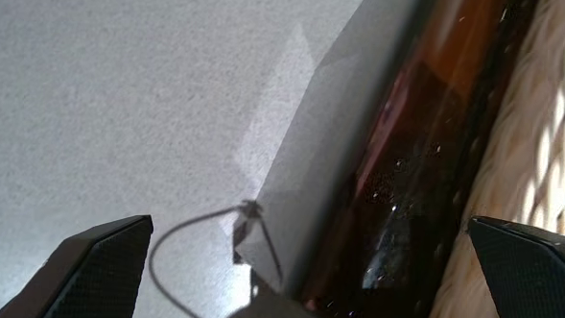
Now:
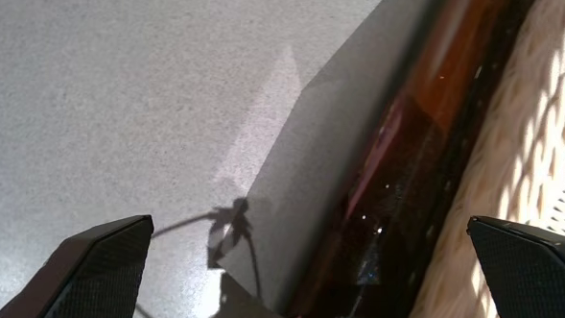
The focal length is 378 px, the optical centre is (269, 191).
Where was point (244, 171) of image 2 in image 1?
[260, 157]
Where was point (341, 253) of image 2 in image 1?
[353, 231]
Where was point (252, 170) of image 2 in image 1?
[269, 155]
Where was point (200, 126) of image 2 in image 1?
[212, 114]
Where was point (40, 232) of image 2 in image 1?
[62, 230]
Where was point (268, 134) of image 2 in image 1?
[282, 118]
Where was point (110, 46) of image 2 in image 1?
[118, 40]
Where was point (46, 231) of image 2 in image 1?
[68, 229]
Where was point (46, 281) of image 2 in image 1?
on the gripper
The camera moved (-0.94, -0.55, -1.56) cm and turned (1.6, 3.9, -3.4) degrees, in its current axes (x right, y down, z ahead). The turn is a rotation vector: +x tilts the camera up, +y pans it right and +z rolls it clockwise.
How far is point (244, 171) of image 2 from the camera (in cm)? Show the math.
Same point in image 1: (260, 157)
Lens distortion: small
With the camera's turn undone = (260, 157) rotated by (-1.6, -3.9, 3.4) degrees = (236, 166)
Shift in x = 236 - 244 = -8 px, too small to triangulate
Depth ≈ 52.6 cm
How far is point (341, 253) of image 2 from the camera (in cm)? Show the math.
Same point in image 1: (353, 231)
Lens distortion: small
With the camera's turn undone = (353, 231) rotated by (-1.6, -3.9, 3.4) degrees = (324, 245)
Shift in x = 324 - 341 = -17 px
Pixels from centre = 324 - 269 = 55 px
Depth = (focal length * move right - pixels from centre * move ahead) / shift = (378 * (-0.94) - 55 * (-1.56)) / (-17) = (-355.32 - (-85.8)) / (-17) = -269.52 / (-17) = 15.9 cm
